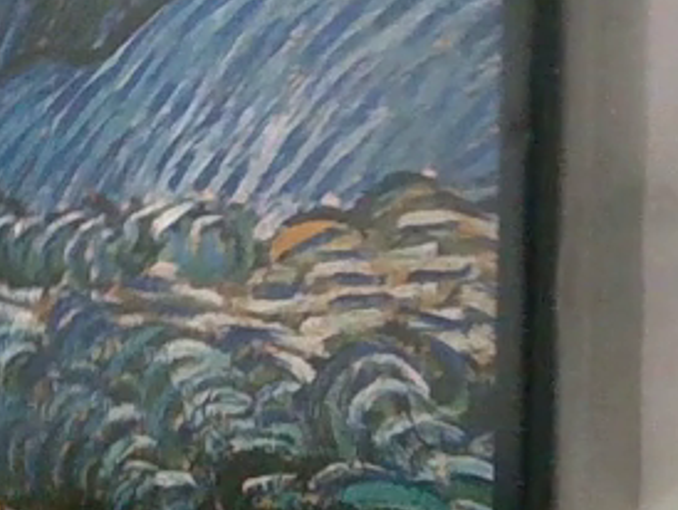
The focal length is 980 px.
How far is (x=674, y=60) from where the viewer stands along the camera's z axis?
0.483ft

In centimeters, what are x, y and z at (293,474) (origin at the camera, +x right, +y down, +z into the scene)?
(-0.4, 1.8, 8.1)

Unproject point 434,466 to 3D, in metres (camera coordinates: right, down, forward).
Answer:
(0.007, 0.016, 0.077)

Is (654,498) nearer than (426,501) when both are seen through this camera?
No

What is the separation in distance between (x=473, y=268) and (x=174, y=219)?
1.02 inches

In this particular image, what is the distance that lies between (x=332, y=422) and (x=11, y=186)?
0.037 metres

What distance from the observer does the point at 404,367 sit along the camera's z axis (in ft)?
0.252

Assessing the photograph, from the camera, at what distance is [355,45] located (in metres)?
0.076

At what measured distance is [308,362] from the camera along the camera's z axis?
80mm

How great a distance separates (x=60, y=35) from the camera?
0.085 meters

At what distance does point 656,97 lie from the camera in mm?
148

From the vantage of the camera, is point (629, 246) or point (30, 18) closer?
point (30, 18)

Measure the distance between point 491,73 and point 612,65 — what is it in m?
0.085

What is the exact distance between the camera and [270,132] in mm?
79

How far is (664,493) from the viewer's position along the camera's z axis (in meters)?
0.150

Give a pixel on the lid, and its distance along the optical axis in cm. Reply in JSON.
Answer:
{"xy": [80, 125], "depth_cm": 8.5}
